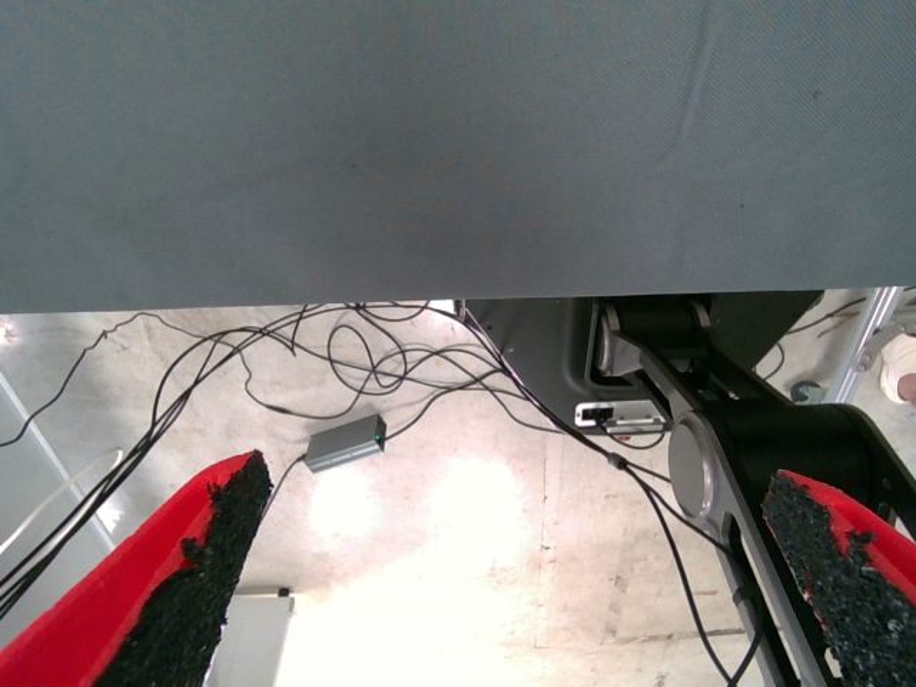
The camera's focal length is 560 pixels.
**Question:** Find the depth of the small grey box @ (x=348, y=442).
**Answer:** 56.1 in

